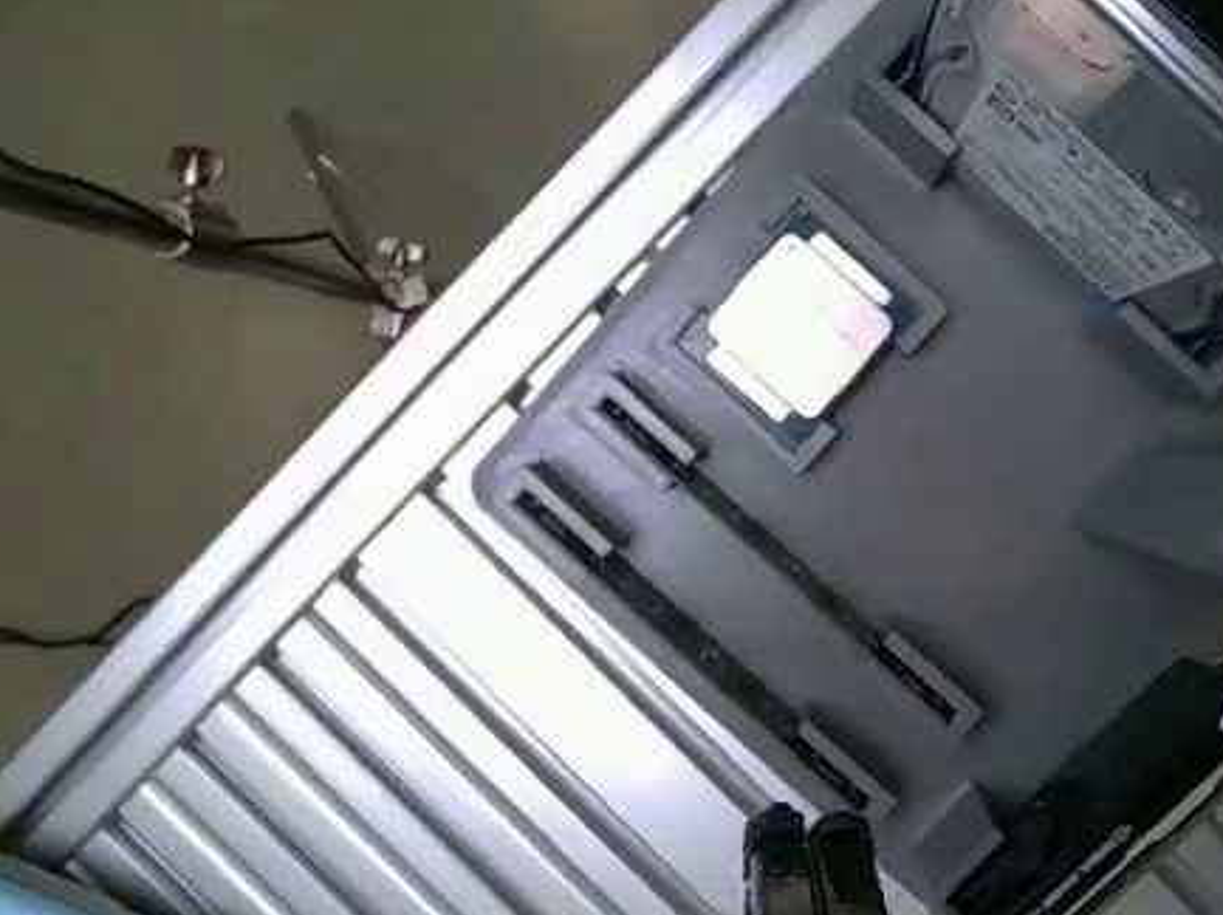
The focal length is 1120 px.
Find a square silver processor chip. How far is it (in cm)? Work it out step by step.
Location: (797, 331)
Endpoints: (742, 391), (857, 263)
Apparent span = √((857 − 742)² + (391 − 263)²) = 172 px
True span ≈ 4.8 cm
Distance = focal length × true span / apparent span = 1120 × 4.8 / 172 = 31.3 cm
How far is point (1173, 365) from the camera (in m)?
0.288
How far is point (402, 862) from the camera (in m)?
0.361
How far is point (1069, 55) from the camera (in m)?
0.202
